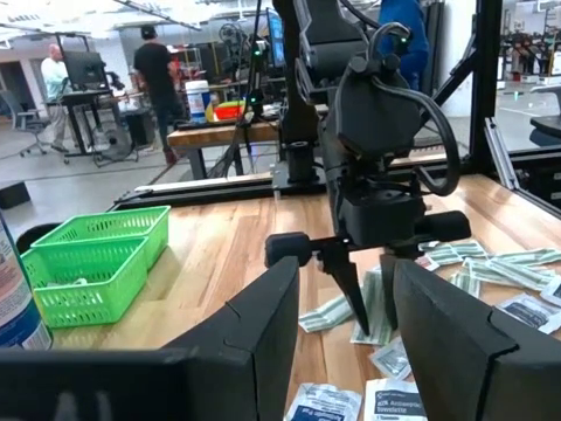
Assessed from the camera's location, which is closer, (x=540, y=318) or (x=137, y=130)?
(x=540, y=318)

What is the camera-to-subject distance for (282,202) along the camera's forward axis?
2.397 ft

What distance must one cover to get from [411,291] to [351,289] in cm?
27.1

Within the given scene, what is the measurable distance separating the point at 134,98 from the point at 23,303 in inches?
195.01

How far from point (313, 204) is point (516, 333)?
2.106ft

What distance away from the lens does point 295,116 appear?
685 mm

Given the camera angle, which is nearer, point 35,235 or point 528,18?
point 35,235

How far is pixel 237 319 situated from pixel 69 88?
5.416 meters

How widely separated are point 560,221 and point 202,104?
1.864m

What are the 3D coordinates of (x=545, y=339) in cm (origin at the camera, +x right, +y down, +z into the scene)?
(4.4, 2.2, 5.8)

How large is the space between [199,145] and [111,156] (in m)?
3.813

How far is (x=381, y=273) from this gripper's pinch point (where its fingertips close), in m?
0.286

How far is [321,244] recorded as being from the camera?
0.354 m

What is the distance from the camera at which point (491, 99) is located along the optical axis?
0.695 meters

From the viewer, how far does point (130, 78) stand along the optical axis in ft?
15.464

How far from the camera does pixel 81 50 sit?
459.9cm

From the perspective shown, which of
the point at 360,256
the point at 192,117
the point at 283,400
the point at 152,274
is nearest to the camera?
the point at 283,400

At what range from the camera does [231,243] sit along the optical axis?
0.588 metres

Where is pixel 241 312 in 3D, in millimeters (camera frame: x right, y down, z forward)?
(-7, 19, 72)

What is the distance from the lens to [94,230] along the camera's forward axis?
2.019 feet

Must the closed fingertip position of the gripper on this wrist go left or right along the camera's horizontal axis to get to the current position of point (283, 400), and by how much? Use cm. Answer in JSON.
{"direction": "left", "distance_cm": 2.1}

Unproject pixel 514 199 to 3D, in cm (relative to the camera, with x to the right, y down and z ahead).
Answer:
(39.5, -1.9, 60.0)

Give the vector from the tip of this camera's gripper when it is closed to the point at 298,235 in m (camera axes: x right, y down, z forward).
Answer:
(-0.004, 0.003, 0.240)

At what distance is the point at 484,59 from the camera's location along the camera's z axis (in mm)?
672

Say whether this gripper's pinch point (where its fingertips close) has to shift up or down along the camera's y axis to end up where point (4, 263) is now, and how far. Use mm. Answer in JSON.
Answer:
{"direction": "down", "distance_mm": 24}

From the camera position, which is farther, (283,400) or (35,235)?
(35,235)

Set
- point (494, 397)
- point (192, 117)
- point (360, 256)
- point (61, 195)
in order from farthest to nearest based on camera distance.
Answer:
point (61, 195)
point (192, 117)
point (360, 256)
point (494, 397)
